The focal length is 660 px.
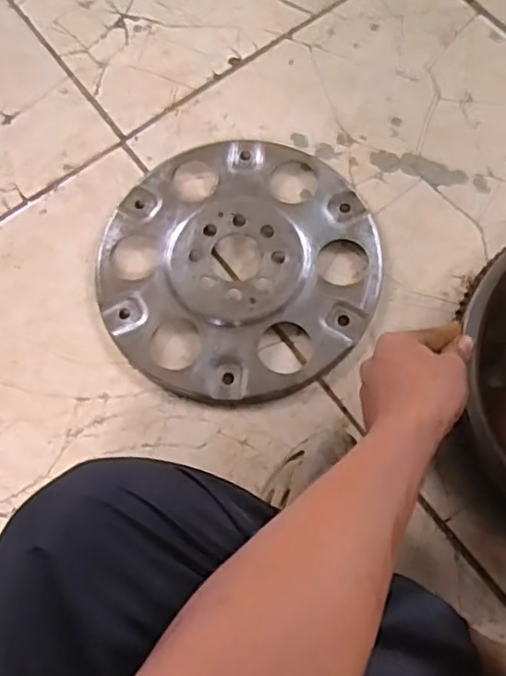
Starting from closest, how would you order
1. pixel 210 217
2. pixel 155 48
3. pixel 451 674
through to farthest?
pixel 451 674
pixel 210 217
pixel 155 48

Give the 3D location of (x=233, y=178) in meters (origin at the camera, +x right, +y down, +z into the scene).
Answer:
(-0.020, -0.158, 0.646)

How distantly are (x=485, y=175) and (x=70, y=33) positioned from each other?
1.551 feet

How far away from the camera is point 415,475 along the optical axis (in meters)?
0.39

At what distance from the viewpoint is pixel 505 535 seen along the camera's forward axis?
0.54 metres

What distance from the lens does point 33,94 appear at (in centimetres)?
69.5

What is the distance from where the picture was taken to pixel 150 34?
70.6 centimetres

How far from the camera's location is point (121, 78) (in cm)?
69.7

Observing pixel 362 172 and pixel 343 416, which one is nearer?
pixel 343 416

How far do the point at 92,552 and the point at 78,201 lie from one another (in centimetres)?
42.2

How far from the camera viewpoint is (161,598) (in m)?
0.32

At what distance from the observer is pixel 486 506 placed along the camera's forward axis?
1.802 ft

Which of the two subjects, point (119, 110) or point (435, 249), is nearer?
point (435, 249)

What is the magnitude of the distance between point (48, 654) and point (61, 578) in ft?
0.12

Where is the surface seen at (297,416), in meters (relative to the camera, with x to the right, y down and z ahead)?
(0.039, 0.069, 0.577)

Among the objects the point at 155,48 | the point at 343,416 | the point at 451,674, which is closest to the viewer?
the point at 451,674

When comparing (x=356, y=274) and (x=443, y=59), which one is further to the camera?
(x=443, y=59)

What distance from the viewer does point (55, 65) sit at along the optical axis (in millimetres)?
705

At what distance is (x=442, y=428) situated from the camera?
0.43 m

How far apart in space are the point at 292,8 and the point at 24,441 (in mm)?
532

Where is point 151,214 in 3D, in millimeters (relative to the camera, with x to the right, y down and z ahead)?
(-99, -121, 640)

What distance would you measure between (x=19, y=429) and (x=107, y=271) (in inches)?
6.47
